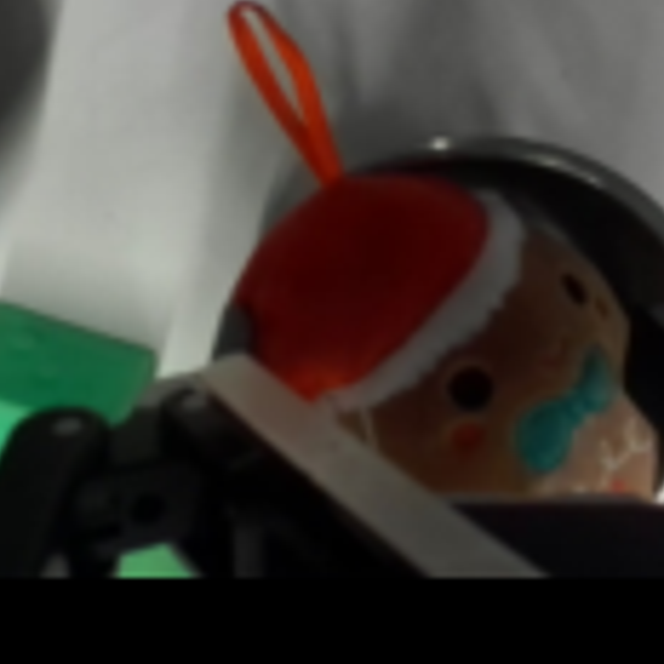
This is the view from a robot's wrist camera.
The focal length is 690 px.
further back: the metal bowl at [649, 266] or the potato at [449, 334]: The metal bowl.
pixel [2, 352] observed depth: 19.3 centimeters.
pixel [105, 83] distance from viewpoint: 18.9 centimeters.
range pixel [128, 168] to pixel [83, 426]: 11.7 centimeters.
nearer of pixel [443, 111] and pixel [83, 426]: Pixel [83, 426].
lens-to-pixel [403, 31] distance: 18.6 centimeters.
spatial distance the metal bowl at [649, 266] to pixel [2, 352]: 17.5 centimeters.
